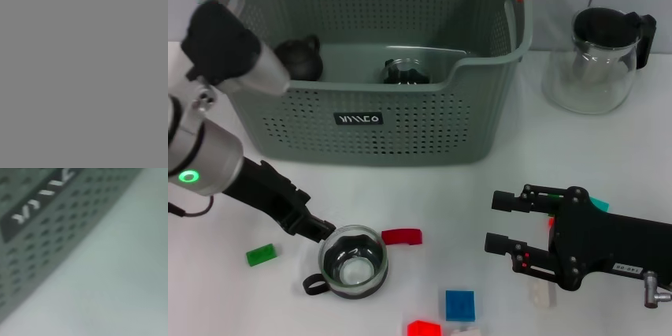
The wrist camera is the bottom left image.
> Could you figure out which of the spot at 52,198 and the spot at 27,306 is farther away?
the spot at 27,306
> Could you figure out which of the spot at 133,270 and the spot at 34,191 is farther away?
the spot at 133,270
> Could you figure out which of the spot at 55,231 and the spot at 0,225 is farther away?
the spot at 55,231
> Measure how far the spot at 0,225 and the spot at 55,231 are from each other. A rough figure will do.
57 mm
